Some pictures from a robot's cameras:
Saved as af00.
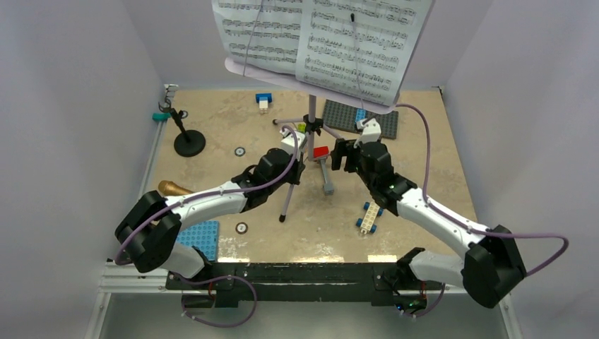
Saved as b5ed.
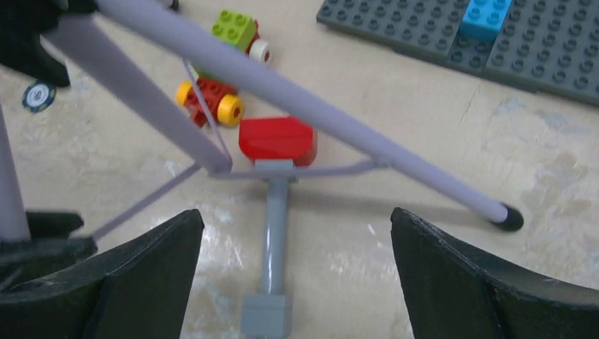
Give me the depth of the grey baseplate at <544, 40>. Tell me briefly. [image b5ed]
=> I'd say 0.311 meters.
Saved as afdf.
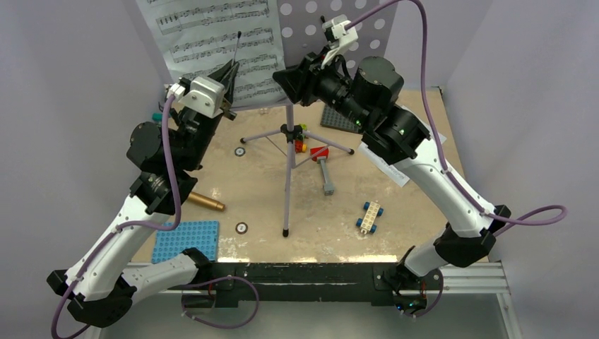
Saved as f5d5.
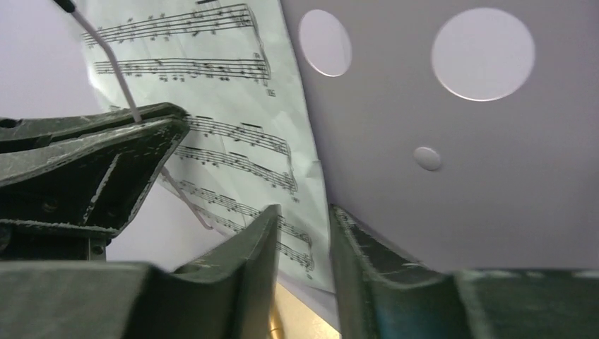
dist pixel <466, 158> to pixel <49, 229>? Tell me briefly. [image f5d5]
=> 0.197 meters
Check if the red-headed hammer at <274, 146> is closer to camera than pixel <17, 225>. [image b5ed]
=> nope
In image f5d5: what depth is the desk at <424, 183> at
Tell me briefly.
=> About 0.098 meters.
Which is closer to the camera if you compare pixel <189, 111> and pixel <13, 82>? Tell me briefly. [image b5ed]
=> Going with pixel <189, 111>.
